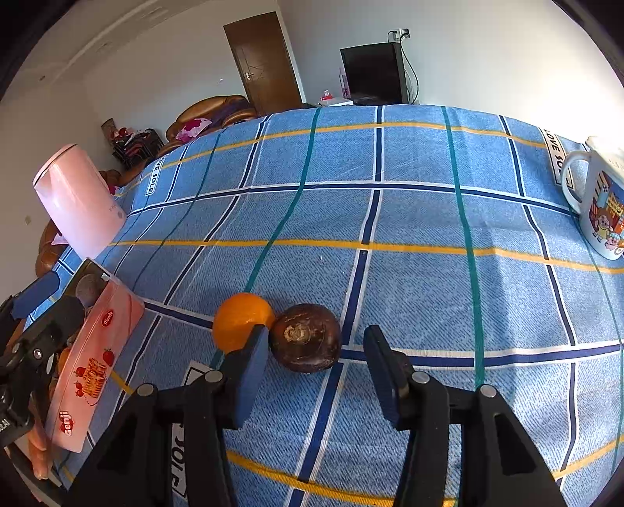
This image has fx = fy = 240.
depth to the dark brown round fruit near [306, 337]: 4.5 in
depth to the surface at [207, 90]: 110.5 in
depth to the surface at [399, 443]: 3.4 in
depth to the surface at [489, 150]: 7.0 in
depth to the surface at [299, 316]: 4.8 in
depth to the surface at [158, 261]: 8.9 in
